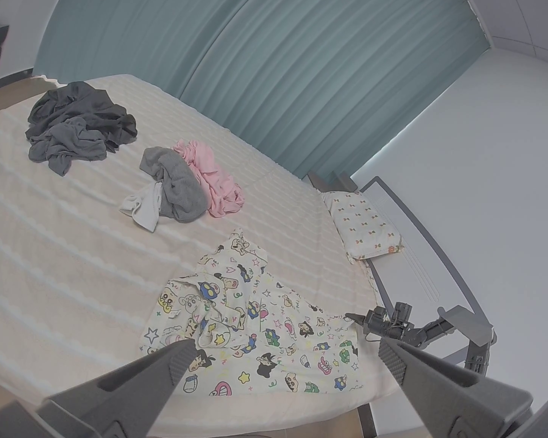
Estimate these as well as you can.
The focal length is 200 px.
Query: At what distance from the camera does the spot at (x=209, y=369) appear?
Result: Approx. 10.6in.
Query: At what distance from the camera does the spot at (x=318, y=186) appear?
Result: Approx. 67.8in.
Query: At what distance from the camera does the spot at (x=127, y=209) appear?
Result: Approx. 15.3in.
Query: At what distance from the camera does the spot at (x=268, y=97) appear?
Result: Approx. 56.1in.
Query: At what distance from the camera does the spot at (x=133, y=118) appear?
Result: Approx. 21.9in.
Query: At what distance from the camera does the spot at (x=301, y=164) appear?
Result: Approx. 71.4in.
